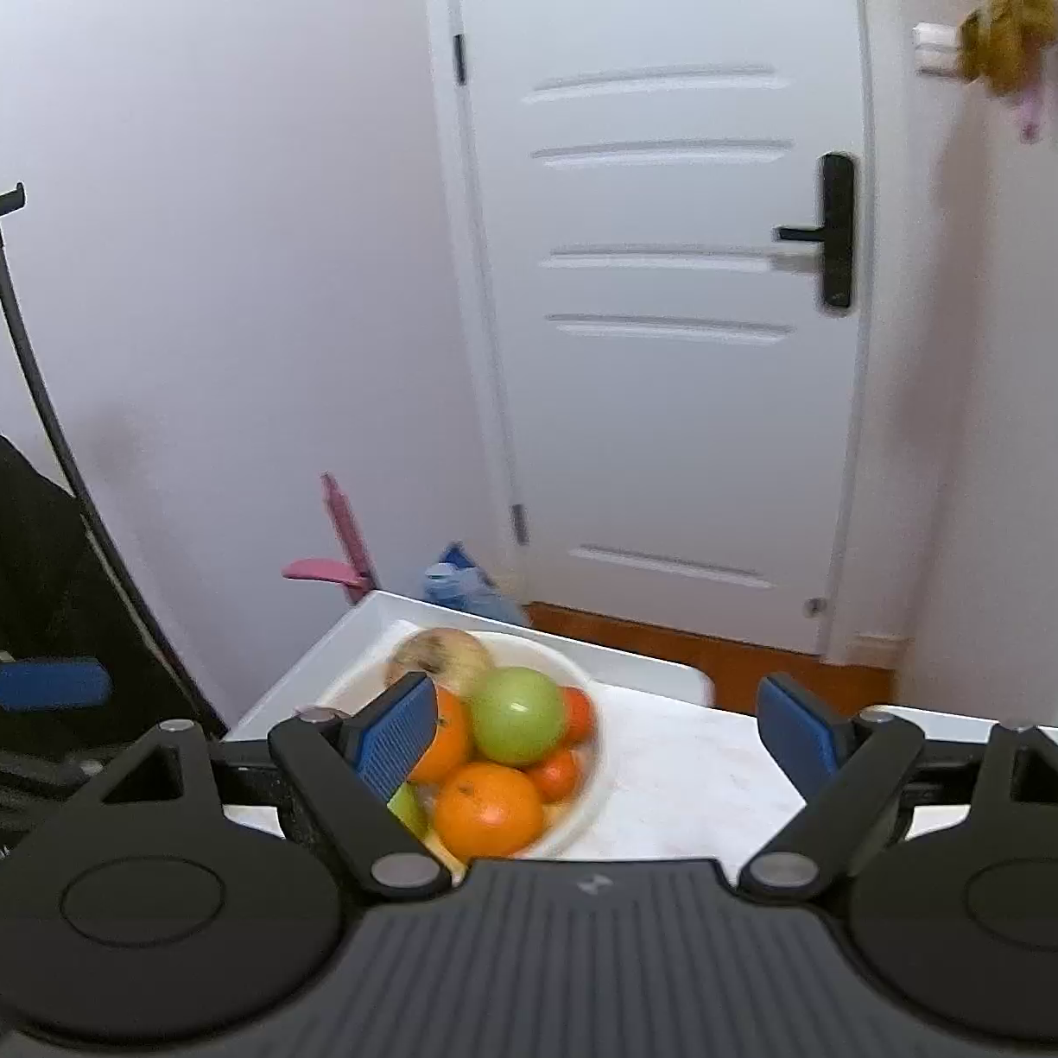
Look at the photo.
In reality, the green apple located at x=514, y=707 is 5.3 cm wide.
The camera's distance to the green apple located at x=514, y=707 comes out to 33.4 cm.
